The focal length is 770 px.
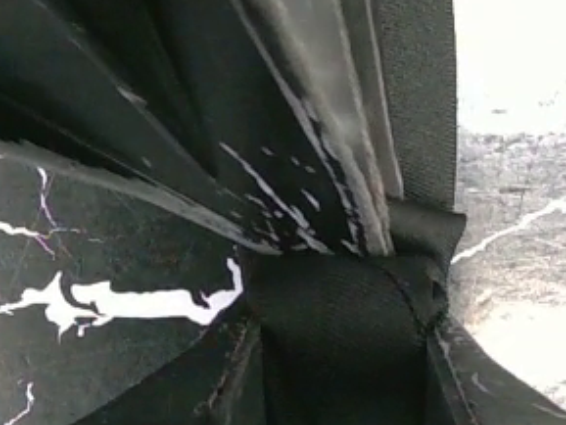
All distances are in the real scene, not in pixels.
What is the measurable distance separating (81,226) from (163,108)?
6.6cm

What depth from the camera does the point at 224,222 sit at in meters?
0.120

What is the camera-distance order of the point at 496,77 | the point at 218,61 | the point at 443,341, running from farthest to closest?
the point at 496,77, the point at 443,341, the point at 218,61

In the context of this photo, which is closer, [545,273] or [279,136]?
[279,136]

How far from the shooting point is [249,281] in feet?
0.435

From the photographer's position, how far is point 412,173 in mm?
145

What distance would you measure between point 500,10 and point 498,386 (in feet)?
0.254

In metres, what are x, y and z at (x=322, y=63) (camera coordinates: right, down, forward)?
(0.004, -0.016, 0.085)

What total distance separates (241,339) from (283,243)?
1.7 centimetres

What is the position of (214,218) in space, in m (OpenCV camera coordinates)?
(-0.010, 0.001, 0.119)

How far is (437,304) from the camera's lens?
127 mm

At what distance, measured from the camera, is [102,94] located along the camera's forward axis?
0.318 ft

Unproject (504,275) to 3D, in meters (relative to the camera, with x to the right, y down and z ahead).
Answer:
(0.044, 0.013, 0.150)

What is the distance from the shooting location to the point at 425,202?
14.5cm

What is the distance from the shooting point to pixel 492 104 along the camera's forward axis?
14.5 cm

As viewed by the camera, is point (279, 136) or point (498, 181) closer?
point (279, 136)

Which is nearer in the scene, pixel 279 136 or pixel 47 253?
pixel 279 136

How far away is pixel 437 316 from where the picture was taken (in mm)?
128

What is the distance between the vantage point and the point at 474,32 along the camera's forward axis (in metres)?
0.143

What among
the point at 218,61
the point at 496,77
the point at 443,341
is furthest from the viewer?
the point at 496,77

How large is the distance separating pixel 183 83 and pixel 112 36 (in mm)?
11

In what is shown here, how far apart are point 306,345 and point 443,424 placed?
37 mm

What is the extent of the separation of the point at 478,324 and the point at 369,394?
39mm
